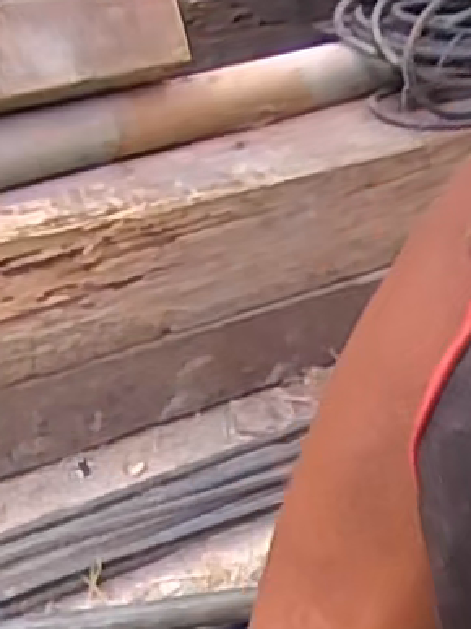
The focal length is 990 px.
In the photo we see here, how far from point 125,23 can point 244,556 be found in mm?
458

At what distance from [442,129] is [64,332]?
42.0cm

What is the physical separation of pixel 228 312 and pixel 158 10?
0.274 metres

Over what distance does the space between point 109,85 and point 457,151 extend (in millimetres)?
328

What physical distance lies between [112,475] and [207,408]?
4.48 inches

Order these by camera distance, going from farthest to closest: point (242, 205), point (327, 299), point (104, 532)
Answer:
1. point (327, 299)
2. point (242, 205)
3. point (104, 532)

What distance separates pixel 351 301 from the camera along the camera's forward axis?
925 mm

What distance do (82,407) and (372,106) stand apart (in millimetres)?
424

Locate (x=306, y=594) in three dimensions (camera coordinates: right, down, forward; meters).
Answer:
(0.022, 0.089, 0.319)

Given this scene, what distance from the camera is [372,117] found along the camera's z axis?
3.151 feet

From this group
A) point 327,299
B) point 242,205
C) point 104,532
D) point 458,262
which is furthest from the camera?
point 327,299

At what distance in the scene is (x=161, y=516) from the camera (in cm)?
73.8

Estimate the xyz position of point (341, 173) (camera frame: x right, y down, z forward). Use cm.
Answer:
(9.1, -12.2, 85.7)

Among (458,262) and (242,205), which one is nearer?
(458,262)

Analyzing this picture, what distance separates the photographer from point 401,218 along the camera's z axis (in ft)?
3.027

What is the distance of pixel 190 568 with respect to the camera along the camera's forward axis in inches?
27.81

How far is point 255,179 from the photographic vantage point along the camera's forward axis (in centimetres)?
82.0

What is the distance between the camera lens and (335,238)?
2.911 ft

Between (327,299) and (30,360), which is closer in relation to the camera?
(30,360)

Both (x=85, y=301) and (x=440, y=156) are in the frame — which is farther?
(x=440, y=156)

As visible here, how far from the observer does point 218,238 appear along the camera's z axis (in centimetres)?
80.9

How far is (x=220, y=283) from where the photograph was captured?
0.829 meters

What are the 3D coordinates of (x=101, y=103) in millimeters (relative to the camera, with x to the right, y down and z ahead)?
(-119, -188, 869)
